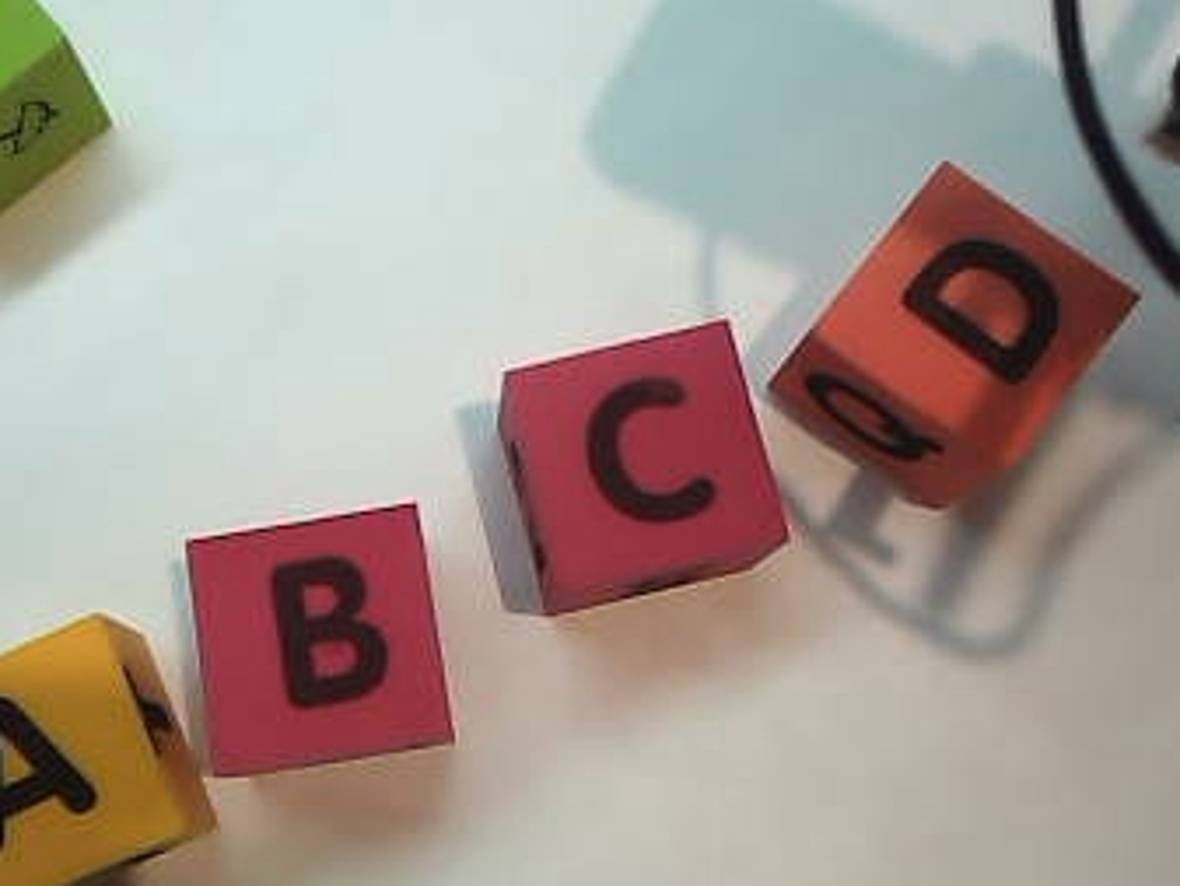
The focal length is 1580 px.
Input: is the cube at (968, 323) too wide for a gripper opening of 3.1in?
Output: no
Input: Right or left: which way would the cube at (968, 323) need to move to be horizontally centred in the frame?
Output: left
